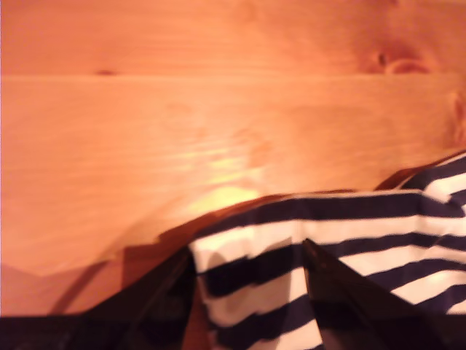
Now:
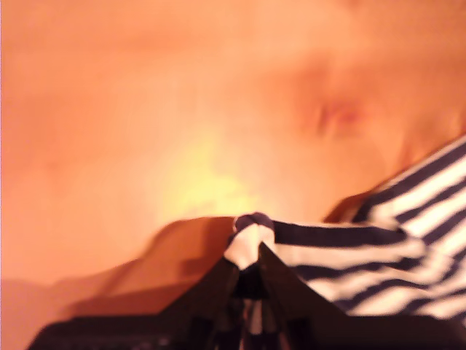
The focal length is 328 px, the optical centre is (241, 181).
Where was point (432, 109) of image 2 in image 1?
out of view
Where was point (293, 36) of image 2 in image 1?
out of view
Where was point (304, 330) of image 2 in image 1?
on the gripper
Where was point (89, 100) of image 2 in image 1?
out of view
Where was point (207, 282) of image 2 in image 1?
on the gripper
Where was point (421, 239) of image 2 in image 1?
out of view
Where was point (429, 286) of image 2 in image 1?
out of view
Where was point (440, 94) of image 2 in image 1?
out of view
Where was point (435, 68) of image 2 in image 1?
out of view
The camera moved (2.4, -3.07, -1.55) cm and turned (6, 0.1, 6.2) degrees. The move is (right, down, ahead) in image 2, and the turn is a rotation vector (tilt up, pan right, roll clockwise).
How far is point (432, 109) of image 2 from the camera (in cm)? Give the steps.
Match in image 1: out of view, so can't triangulate
Depth by eye ~ 25.9 cm
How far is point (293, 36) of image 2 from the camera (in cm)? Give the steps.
Match in image 1: out of view, so can't triangulate
Depth by eye ~ 21.8 cm
